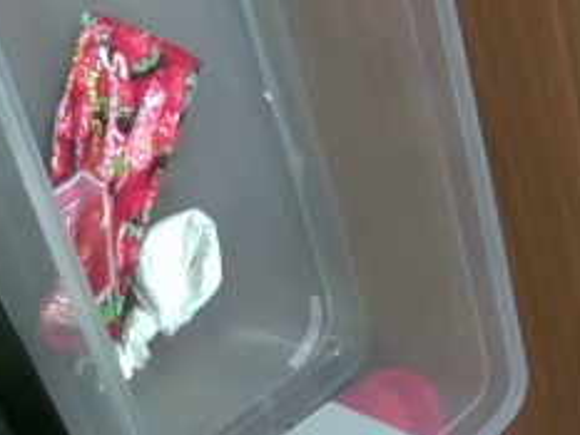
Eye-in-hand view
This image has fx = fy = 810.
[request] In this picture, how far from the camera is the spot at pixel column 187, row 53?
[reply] 34.7 centimetres
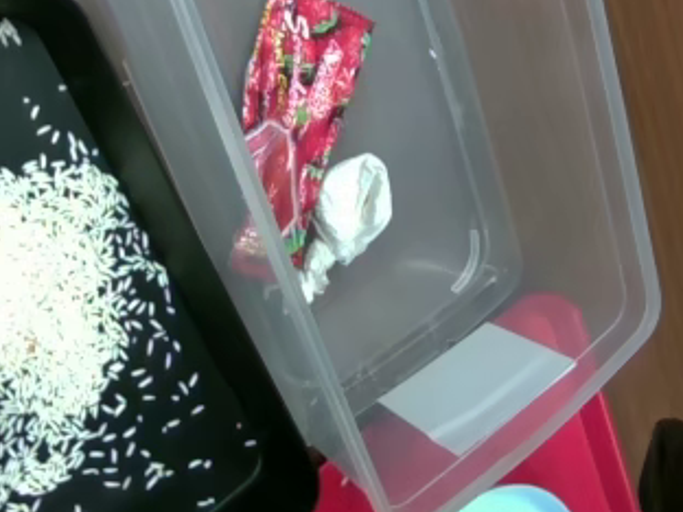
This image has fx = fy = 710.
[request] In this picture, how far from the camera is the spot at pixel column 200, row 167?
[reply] 25.8 centimetres
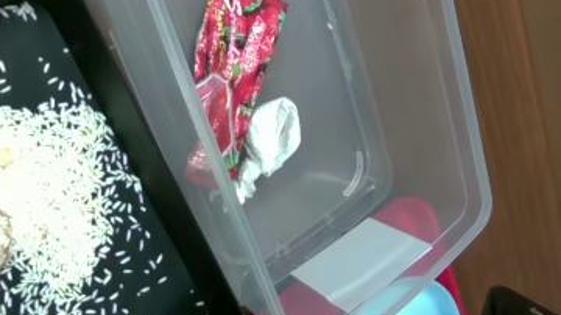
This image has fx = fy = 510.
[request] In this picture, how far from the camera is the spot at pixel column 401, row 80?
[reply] 37.2 centimetres
